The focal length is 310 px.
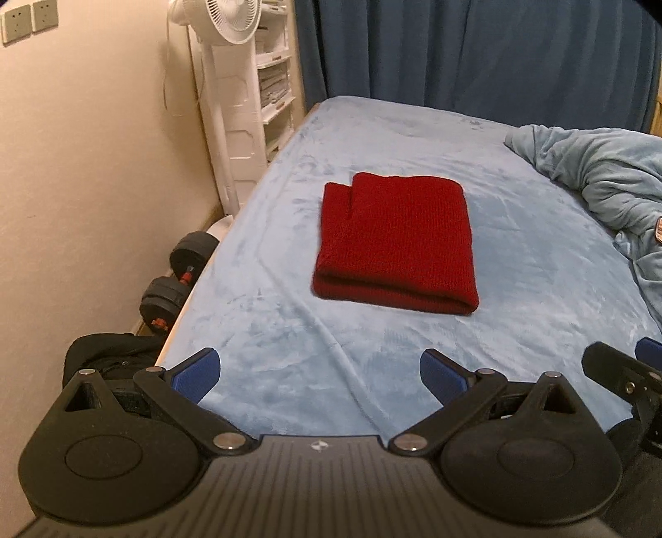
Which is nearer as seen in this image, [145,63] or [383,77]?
[145,63]

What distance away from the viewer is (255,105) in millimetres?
995

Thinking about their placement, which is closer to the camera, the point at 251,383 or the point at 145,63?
the point at 251,383

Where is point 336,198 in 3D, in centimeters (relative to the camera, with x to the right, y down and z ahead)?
(2.6, -14.9, 55.8)

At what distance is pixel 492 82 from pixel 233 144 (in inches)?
48.54

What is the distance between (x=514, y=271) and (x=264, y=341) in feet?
1.55

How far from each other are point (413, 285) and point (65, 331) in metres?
0.81

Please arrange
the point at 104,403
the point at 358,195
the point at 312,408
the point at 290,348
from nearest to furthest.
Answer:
the point at 104,403 < the point at 312,408 < the point at 290,348 < the point at 358,195

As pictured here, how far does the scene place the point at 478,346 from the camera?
1.326 feet

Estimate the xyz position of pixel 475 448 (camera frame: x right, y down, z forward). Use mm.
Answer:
(34, 37, 55)

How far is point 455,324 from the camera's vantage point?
43.1 centimetres

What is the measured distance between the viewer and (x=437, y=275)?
43.0 centimetres

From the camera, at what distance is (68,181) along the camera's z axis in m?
0.53

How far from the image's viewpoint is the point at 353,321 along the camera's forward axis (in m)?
0.43

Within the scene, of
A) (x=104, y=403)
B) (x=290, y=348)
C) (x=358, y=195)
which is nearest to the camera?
(x=104, y=403)

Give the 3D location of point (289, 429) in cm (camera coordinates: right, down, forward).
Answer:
(-3.8, 17.5, 33.2)

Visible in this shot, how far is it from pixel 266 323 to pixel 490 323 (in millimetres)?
344

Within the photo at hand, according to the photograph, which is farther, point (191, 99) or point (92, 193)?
point (191, 99)

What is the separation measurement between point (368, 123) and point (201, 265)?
0.80 meters

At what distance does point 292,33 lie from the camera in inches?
44.19

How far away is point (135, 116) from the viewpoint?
694 millimetres

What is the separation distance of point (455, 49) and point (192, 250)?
57.17 inches

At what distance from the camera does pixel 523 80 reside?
3.330 feet
